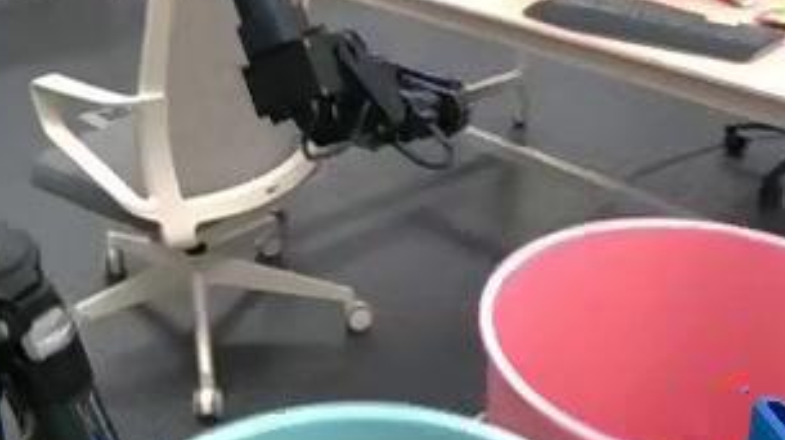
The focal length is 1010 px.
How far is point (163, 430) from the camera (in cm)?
192.4
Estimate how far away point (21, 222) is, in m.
2.777
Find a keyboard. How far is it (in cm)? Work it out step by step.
Pixel: (621, 19)
Endpoints: (538, 2), (771, 46)
Apparent size = √((771 − 538)² + (46 − 2)²) = 237 px
Physical size ≈ 42.4 cm
Depth = focal length × physical size / apparent size = 1010 × 42.4 / 237 = 180.7 cm
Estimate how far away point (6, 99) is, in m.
3.710
